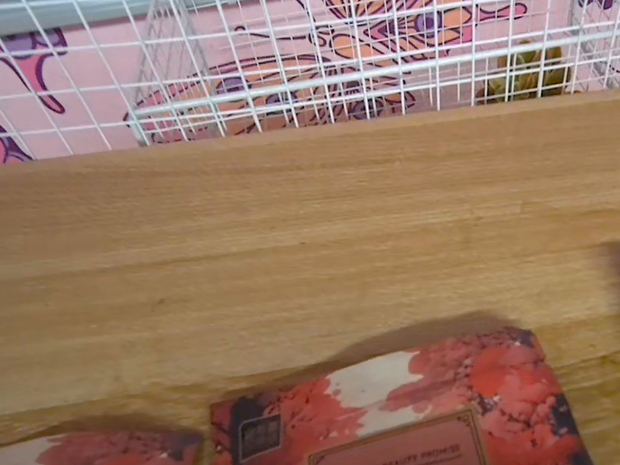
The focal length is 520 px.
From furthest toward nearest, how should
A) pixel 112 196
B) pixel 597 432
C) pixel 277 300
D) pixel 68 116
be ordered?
pixel 68 116, pixel 112 196, pixel 277 300, pixel 597 432

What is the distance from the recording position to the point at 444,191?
0.545 feet

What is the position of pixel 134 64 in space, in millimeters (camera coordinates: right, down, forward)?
(-121, -114, 454)

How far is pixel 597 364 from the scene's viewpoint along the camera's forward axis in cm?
11.3

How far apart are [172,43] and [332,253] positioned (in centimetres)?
31.3

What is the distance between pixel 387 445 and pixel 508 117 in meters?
0.126

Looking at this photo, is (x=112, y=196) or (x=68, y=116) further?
(x=68, y=116)

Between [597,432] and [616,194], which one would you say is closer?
[597,432]

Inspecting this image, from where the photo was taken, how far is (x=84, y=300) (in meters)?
0.163

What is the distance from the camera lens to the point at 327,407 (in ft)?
0.400

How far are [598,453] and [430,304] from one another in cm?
5.5

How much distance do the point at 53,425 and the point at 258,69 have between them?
34.2 cm

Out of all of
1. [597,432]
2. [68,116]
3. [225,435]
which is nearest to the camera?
[597,432]

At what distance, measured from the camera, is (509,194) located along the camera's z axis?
0.160 meters

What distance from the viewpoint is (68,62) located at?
0.451 meters

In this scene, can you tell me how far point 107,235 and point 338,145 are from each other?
77 millimetres

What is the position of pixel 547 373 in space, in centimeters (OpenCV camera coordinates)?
(5.6, 3.2, 11.3)

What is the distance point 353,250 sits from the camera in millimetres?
155

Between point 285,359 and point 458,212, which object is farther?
point 458,212

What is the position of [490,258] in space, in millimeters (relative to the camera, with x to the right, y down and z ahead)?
(52, 7, 143)

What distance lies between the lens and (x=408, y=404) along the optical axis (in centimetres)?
11.7

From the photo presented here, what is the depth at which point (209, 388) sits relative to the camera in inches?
5.25
